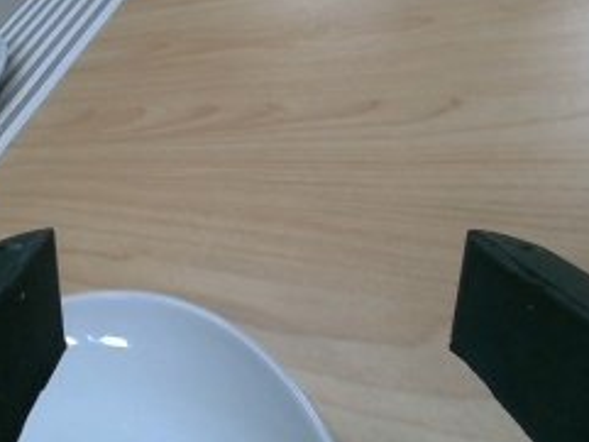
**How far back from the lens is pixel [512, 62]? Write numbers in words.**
twenty-three centimetres

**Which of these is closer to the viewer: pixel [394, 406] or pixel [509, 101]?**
pixel [394, 406]

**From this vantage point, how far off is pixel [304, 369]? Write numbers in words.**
seventeen centimetres

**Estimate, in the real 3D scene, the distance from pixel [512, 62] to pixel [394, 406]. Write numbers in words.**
fifteen centimetres

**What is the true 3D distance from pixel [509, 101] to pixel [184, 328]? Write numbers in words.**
fifteen centimetres

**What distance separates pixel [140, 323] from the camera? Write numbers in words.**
eighteen centimetres

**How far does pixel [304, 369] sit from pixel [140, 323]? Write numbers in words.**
six centimetres

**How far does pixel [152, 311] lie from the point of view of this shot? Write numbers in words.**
eighteen centimetres

